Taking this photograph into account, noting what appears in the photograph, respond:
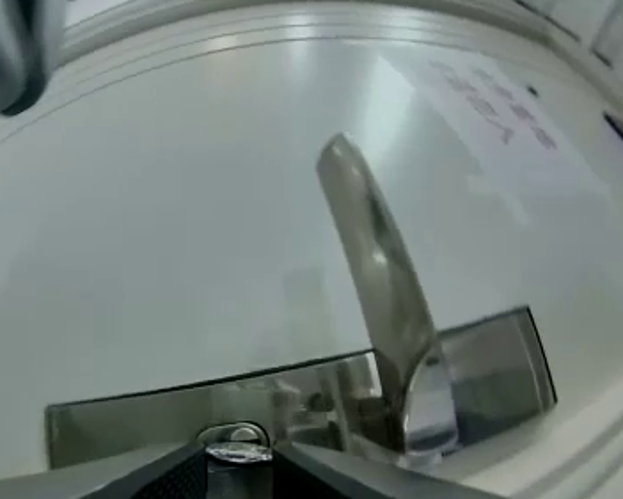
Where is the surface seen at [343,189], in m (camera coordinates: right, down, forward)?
(0.014, -0.025, 0.117)

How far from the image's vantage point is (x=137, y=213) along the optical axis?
182mm

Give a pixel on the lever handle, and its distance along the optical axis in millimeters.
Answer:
[378, 285], 96 millimeters

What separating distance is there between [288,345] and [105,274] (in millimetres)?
137

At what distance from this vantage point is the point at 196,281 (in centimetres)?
15.6

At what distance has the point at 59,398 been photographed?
102mm

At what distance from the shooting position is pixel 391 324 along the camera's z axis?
89mm

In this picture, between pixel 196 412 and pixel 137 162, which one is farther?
pixel 137 162

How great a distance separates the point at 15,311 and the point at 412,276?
268 millimetres

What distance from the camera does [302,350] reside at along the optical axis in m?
0.14

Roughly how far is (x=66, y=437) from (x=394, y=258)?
19.9 centimetres

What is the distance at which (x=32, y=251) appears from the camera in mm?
157

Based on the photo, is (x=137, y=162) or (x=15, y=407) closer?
(x=15, y=407)

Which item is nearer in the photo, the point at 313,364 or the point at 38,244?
the point at 313,364

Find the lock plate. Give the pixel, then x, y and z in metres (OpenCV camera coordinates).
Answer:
(199, 403), at (-0.055, 0.079, 0.114)

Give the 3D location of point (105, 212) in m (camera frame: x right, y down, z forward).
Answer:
(-0.164, -0.039, 0.182)

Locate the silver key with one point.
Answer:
[238,446]

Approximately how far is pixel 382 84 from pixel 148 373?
1.185 ft

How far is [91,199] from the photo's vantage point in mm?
189

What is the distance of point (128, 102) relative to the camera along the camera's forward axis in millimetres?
276
